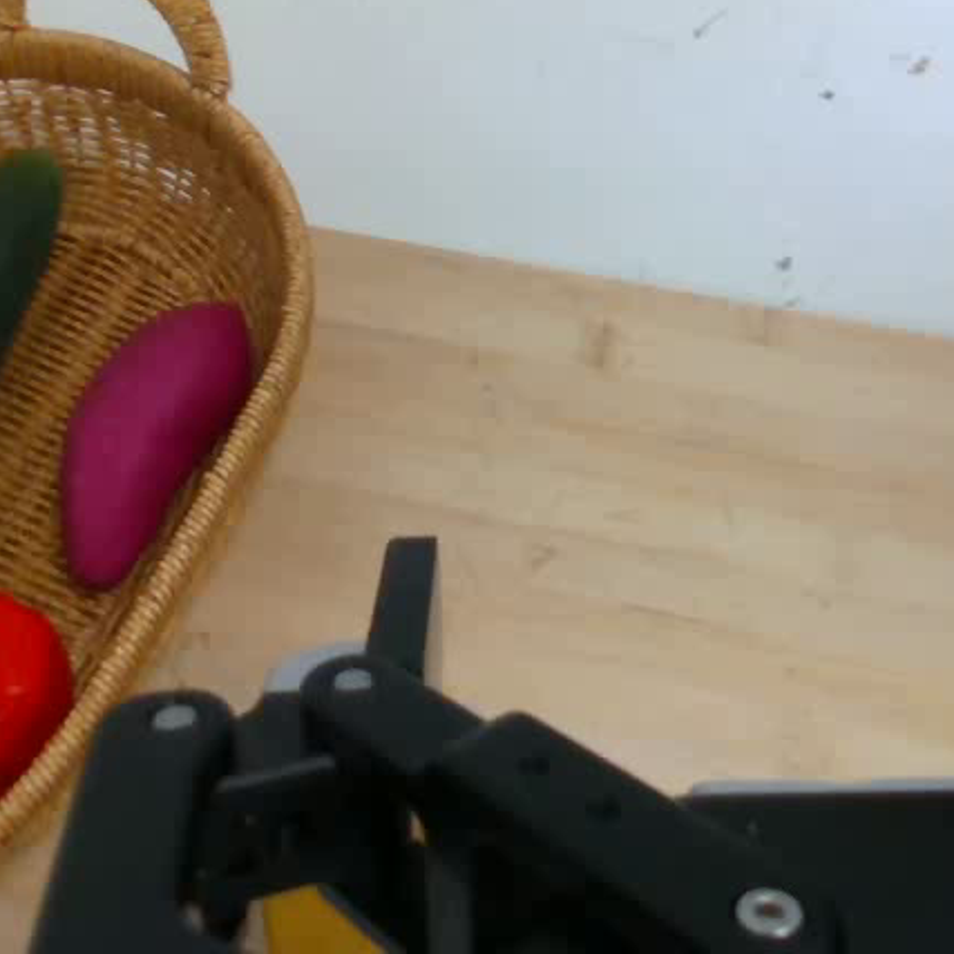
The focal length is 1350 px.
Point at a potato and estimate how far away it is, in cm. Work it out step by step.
Pixel: (168, 394)
Opposite edges: (65, 546), (227, 304)
Apparent size = sqrt((227 - 65)^2 + (546 - 304)^2) = 291 px
Real size: about 10.9 cm
Distance = focal length * real size / apparent size = 1350 * 10.9 / 291 = 50.6 cm
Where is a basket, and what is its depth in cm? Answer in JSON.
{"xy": [179, 215], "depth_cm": 56.4}
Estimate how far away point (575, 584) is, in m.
0.495
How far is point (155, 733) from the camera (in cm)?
12.3
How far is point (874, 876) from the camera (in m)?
0.108
